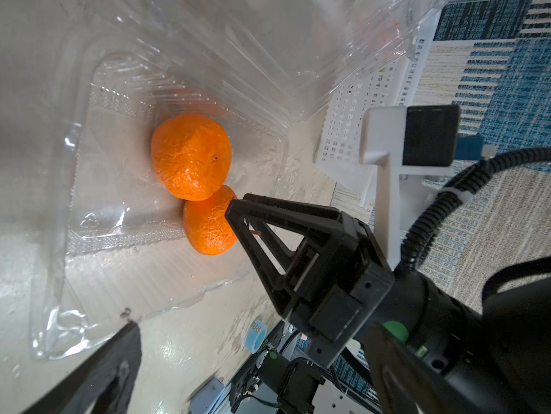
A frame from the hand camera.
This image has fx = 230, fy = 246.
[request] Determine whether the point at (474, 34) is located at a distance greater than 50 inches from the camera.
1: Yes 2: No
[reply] 2
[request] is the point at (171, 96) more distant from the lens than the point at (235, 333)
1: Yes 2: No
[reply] 2
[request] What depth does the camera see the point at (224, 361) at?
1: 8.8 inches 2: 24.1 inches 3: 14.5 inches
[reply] 3
